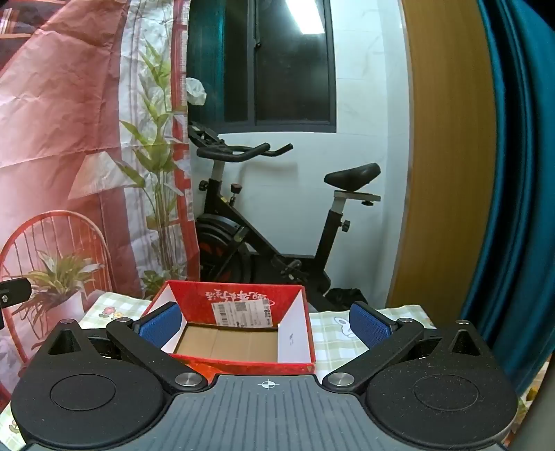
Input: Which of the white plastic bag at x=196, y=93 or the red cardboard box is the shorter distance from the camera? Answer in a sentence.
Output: Between the white plastic bag at x=196, y=93 and the red cardboard box, the one closer to the camera is the red cardboard box.
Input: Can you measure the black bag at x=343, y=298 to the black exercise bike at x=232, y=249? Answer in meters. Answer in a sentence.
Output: The estimated distance from the black exercise bike at x=232, y=249 to the black bag at x=343, y=298 is 0.671 metres.
